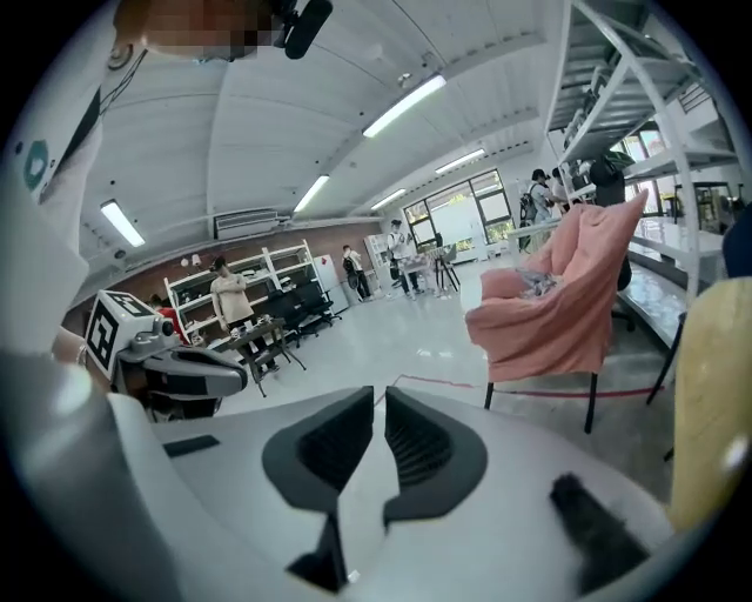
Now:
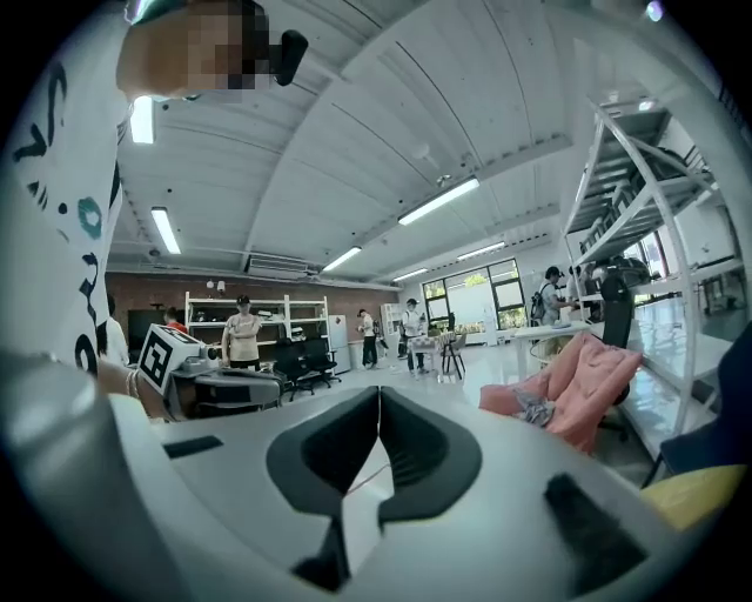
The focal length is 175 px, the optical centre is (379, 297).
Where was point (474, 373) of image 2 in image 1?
[468, 287]
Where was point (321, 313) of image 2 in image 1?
[304, 257]
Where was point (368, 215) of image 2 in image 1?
[328, 137]
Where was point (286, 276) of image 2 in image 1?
[258, 230]
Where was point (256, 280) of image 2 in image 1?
[229, 243]
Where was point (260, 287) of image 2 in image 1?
[235, 249]
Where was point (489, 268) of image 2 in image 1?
[471, 182]
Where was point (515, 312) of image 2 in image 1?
[502, 225]
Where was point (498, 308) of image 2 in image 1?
[485, 222]
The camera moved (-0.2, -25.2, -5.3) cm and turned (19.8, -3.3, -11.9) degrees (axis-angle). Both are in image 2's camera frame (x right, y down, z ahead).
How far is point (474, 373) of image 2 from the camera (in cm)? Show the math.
Match in image 1: (468, 287)
Lens distortion: too large to triangulate
Depth by eye ≈ 290.7 cm
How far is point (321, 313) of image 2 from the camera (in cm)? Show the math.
Match in image 1: (304, 257)
Lens distortion: small
Corrected for the turn = (304, 257) rotated by (-19.8, 3.3, 11.9) degrees = (321, 305)
Disparity in y = 305 - 313 = -8 px, too small to triangulate
Depth by eye ≈ 430.5 cm
